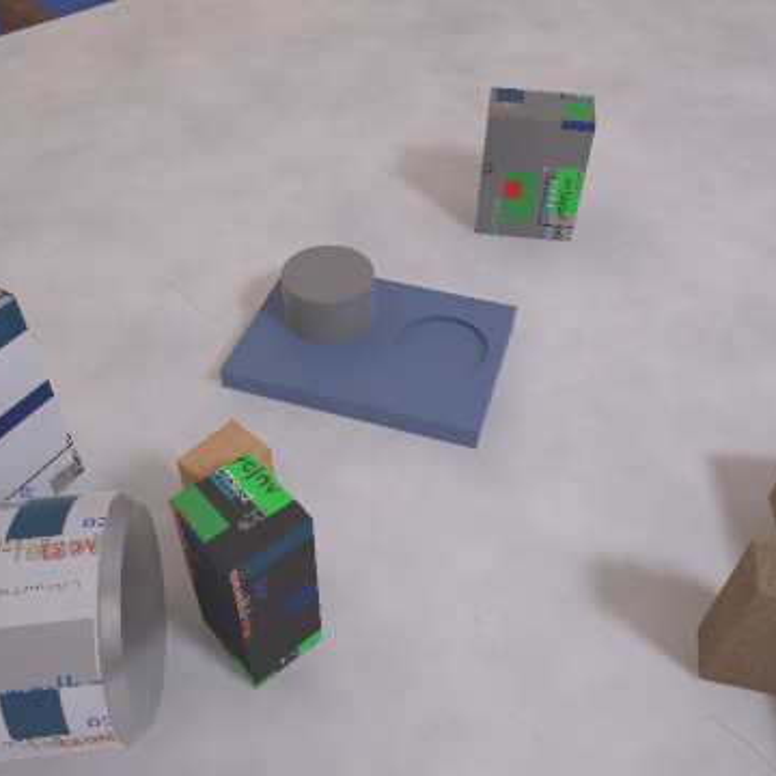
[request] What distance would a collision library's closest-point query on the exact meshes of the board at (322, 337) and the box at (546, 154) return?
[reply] 6.6 cm
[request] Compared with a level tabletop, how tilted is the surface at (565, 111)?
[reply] 2°
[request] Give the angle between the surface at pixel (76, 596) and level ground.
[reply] 21°
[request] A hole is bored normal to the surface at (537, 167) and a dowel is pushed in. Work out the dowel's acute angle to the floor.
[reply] 0°
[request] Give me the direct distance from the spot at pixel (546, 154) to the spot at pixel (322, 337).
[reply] 15.0 cm
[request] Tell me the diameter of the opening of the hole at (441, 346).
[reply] 4.2 cm
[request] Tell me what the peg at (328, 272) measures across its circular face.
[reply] 4.2 cm
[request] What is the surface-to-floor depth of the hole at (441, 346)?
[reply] 0.3 cm
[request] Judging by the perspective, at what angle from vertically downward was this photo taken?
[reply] 44°
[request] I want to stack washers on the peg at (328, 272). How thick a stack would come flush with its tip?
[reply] 2.5 cm
